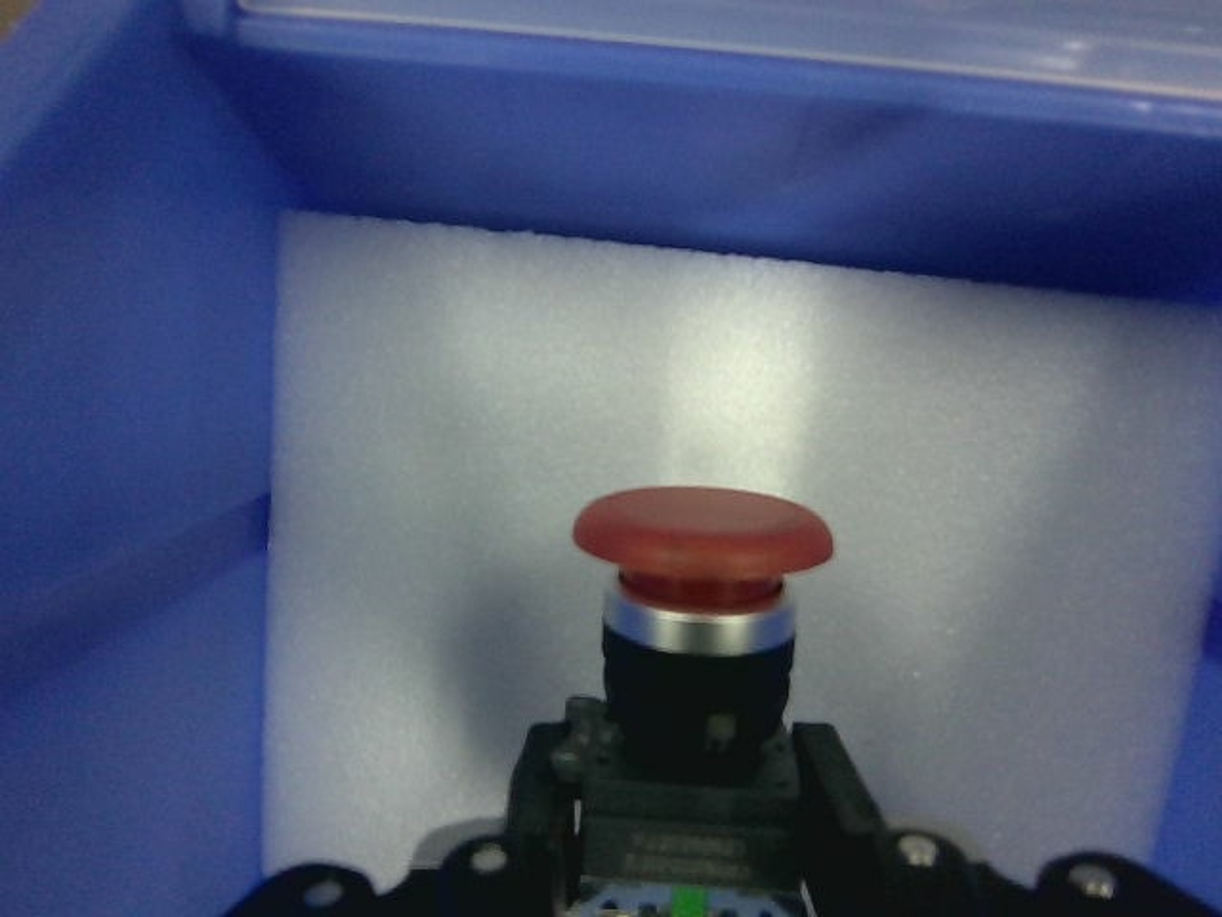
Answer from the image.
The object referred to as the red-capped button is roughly 3.8 cm long.
